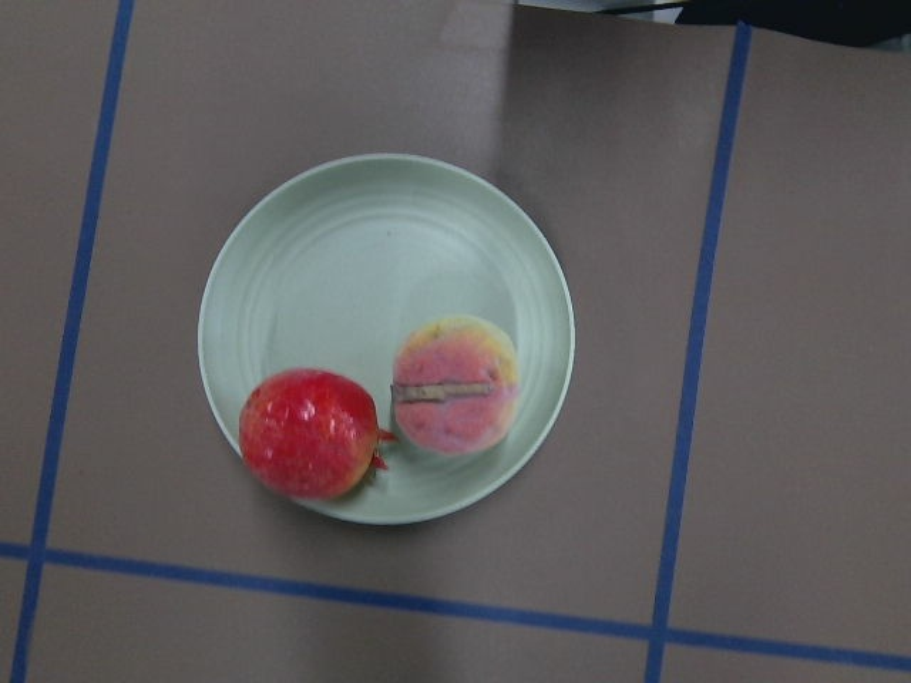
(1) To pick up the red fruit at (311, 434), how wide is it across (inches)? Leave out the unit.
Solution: 3.0
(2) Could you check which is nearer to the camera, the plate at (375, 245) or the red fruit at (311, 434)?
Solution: red fruit
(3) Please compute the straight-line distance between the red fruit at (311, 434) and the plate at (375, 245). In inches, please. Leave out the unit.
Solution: 5.3
